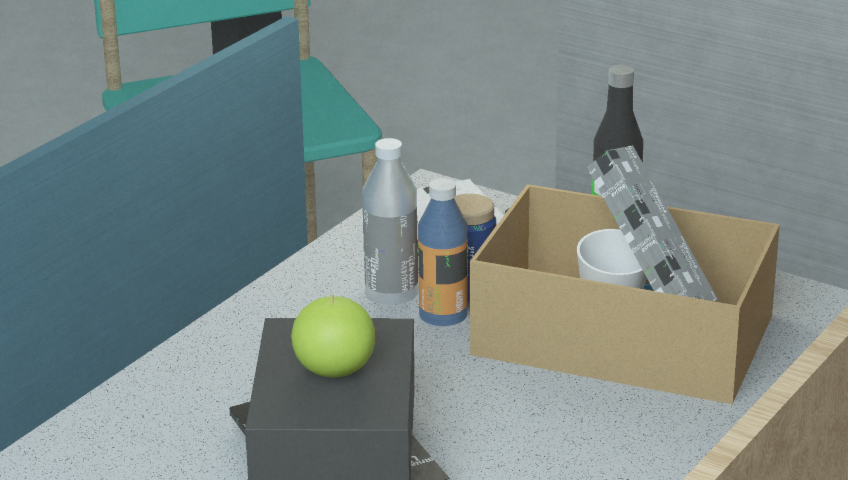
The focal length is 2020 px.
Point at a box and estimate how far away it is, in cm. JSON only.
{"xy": [332, 411], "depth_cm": 196.5}
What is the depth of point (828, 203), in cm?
350.8
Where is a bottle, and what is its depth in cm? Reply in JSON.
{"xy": [443, 257], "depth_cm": 228.4}
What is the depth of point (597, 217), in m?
2.36
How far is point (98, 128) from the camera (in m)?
2.43
